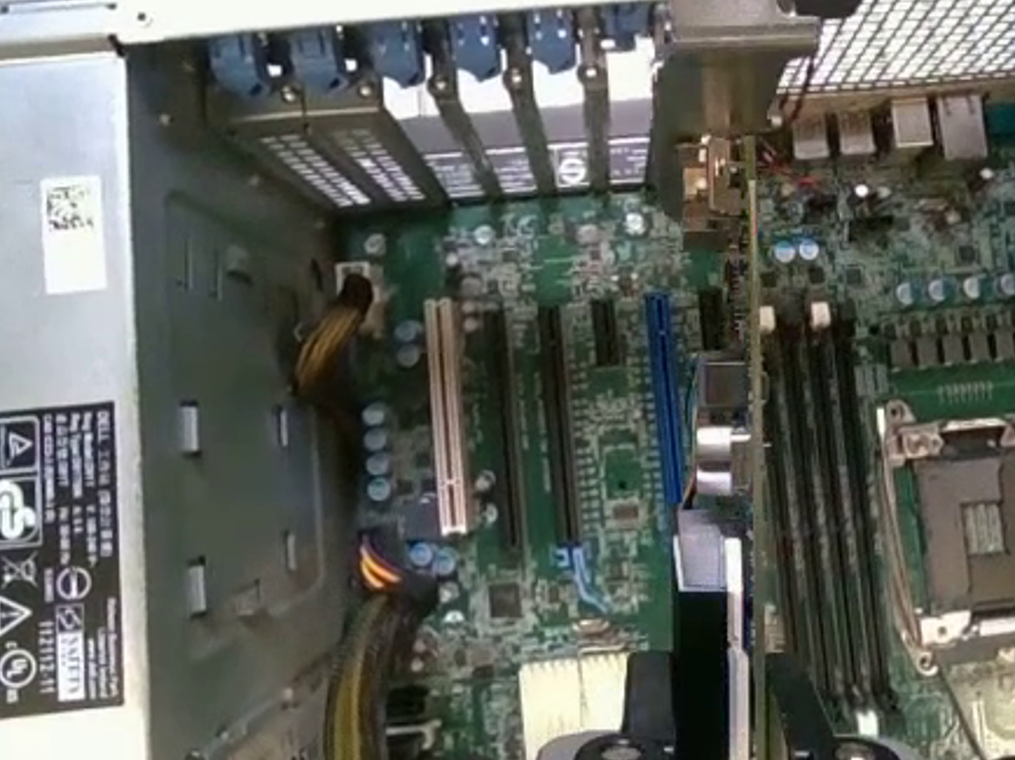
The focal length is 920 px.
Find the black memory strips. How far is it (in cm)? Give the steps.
Location: (812, 480)
Endpoints: (805, 312), (841, 708)
Span in pixels = sqrt((841 - 805)^2 + (708 - 312)^2) = 398 px
Physical span: about 14.5 cm
Depth = focal length * physical span / span in pixels = 920 * 14.5 / 398 = 33.5 cm
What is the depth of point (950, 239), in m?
0.363
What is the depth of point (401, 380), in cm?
34.7
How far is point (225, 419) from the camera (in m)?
0.246
